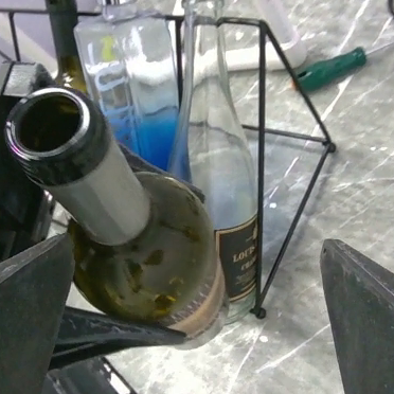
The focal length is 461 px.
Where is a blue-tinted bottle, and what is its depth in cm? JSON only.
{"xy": [127, 64], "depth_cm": 38.6}
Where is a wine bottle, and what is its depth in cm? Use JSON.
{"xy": [151, 248], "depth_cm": 19.6}
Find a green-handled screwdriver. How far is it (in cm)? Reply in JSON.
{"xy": [329, 68], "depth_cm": 52.1}
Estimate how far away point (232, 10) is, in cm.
65.5
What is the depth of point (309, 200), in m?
0.49
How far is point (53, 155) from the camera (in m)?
0.13
